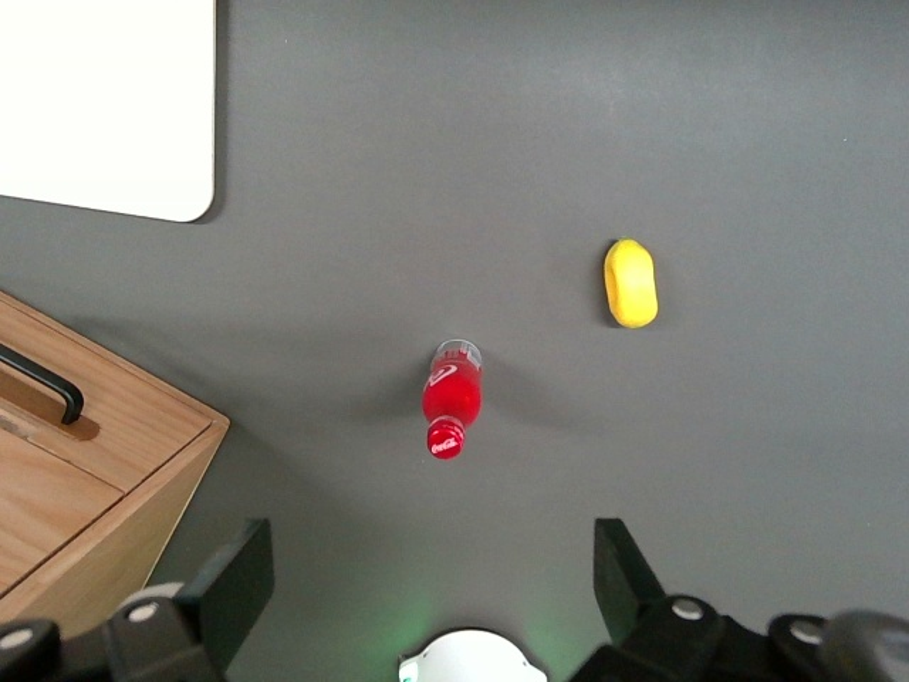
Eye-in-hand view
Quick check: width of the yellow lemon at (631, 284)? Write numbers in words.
Five centimetres.
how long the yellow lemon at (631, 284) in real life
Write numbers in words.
Nine centimetres.
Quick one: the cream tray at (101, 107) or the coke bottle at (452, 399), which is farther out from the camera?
The cream tray.
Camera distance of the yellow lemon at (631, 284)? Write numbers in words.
Fifty centimetres.
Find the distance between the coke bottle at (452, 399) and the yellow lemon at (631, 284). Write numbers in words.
Twenty centimetres.
